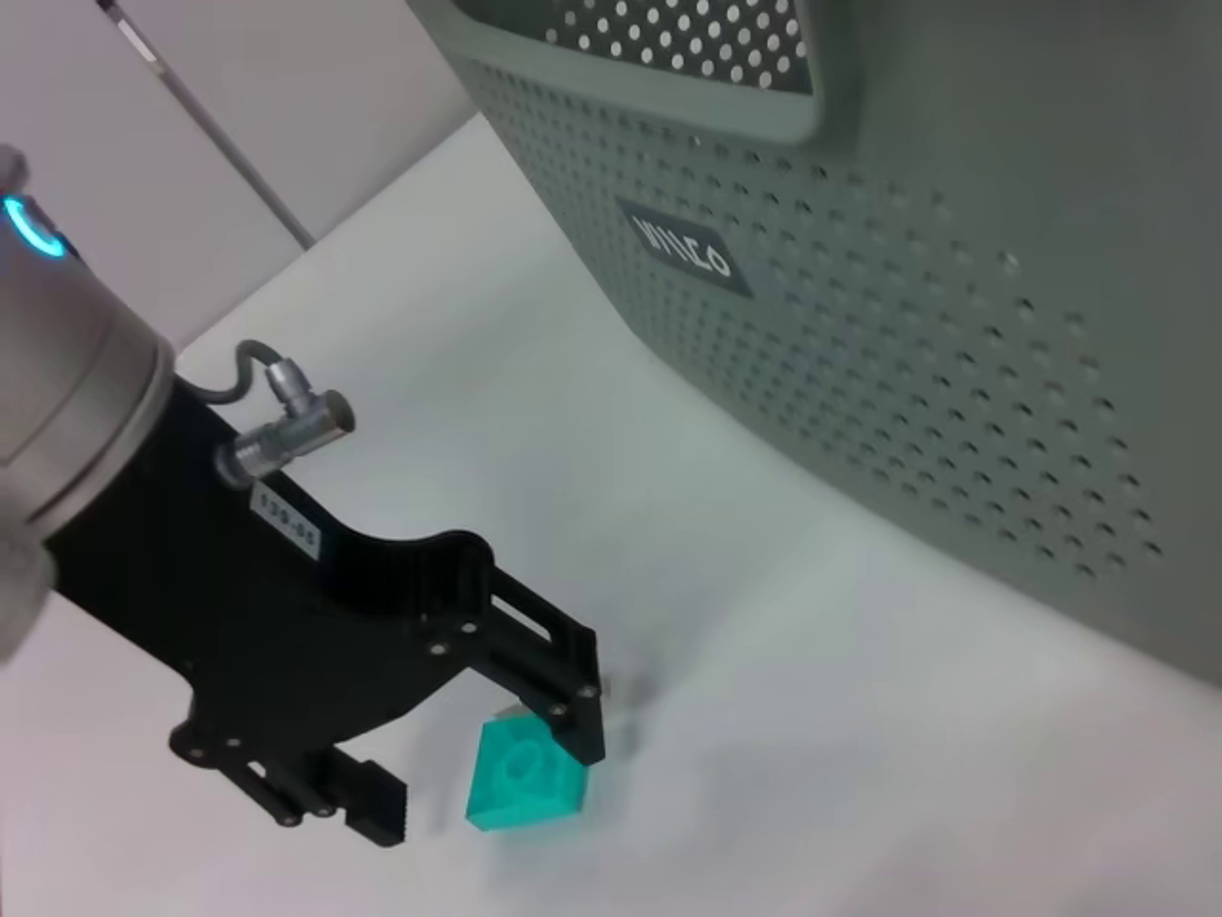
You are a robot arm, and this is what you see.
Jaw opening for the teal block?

That'd be about 3.2 centimetres.

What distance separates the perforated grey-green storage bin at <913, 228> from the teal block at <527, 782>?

roughly 19.4 centimetres

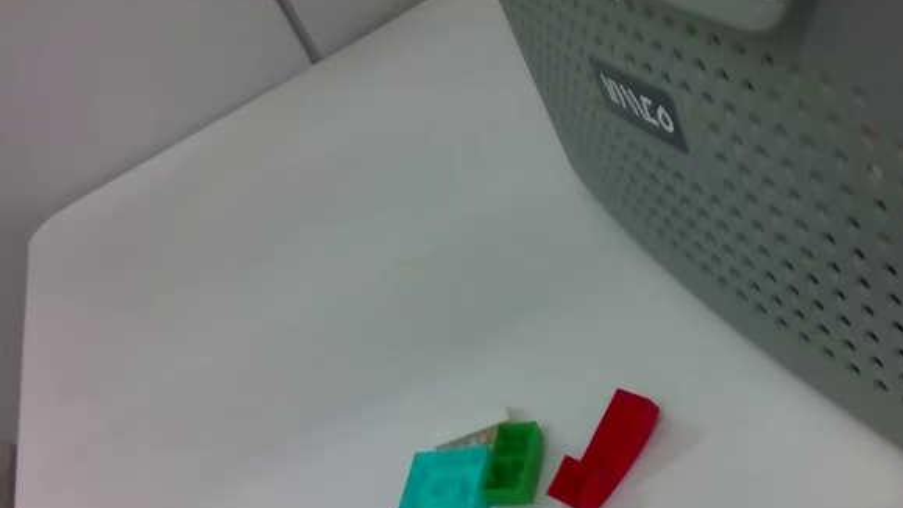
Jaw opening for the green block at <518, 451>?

That'd be about 1.8 centimetres.

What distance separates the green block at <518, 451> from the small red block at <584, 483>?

roughly 3.4 centimetres

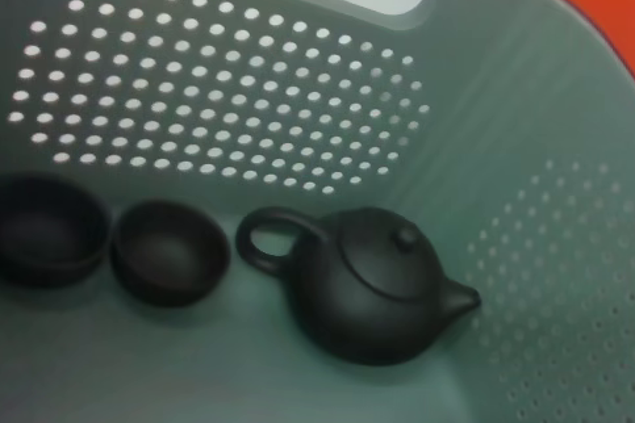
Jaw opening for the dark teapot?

That'd be about 8.5 centimetres.

